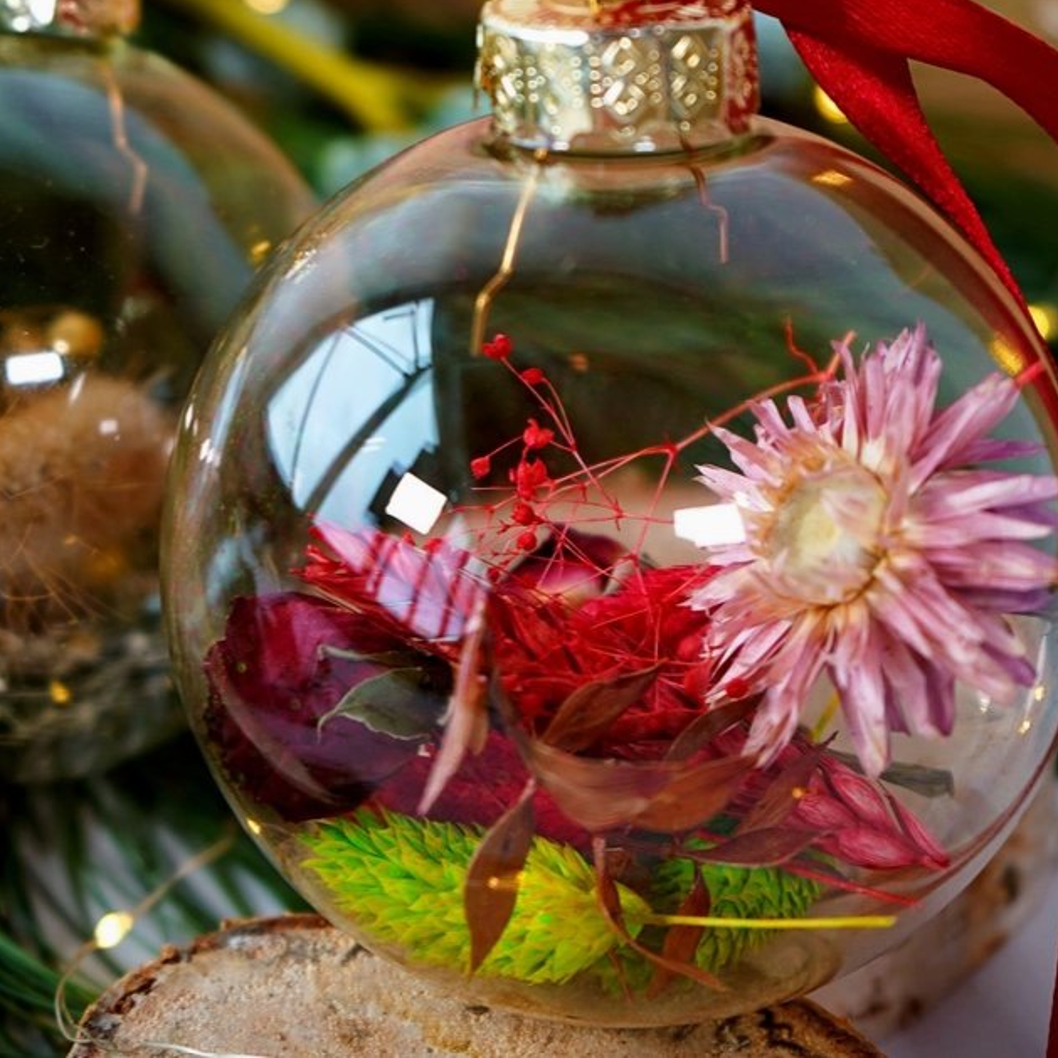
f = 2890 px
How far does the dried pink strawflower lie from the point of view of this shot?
24.2 cm.
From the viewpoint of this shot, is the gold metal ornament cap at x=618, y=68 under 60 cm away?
Yes.
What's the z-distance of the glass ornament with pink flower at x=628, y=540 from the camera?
26.3 cm.
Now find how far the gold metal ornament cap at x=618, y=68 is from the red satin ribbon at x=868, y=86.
3.3 cm.
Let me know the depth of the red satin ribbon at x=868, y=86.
27.6 cm.
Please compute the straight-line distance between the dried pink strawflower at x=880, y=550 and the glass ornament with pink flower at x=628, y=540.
2.7 cm.
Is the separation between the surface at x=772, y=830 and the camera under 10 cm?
No.
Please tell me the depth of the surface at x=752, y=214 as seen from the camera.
25.8 cm.
